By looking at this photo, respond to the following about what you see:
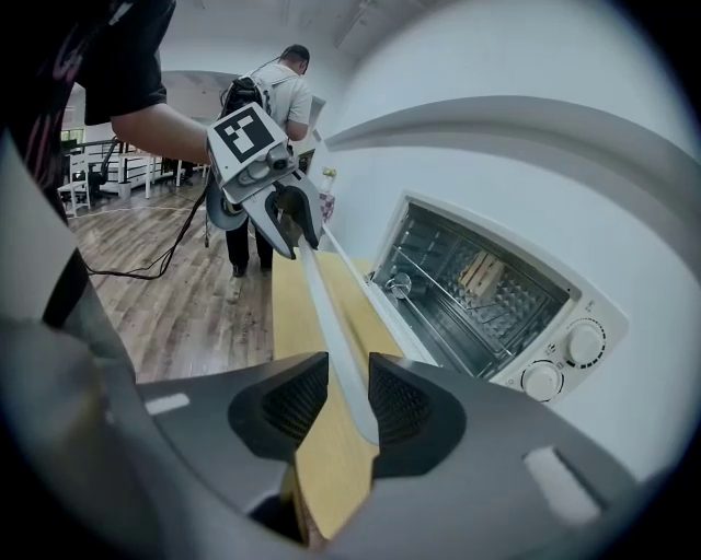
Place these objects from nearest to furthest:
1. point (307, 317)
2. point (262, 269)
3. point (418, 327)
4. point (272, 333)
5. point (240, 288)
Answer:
point (307, 317) → point (418, 327) → point (272, 333) → point (240, 288) → point (262, 269)

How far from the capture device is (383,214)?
39.83 inches

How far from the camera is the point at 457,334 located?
37.5 cm

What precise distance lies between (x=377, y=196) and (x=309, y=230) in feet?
3.38

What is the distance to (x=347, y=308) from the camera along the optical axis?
35.4 centimetres

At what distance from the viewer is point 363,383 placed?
0.09m

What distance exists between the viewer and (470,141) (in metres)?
0.50

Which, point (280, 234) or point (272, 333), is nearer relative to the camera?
point (280, 234)

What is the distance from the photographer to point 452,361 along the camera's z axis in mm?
262

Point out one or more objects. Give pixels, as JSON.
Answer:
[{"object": "bar", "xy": [330, 317]}]

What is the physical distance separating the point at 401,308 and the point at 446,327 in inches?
5.70

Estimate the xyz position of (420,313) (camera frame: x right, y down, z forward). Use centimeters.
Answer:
(17.3, 9.6, 38.8)

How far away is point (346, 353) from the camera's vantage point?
105 millimetres

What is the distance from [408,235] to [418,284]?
133 mm

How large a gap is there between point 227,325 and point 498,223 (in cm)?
126.3

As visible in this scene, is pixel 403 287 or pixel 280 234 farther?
pixel 403 287

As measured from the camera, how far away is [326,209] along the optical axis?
1856 mm

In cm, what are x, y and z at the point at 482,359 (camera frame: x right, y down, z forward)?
(30.1, 19.3, 29.4)
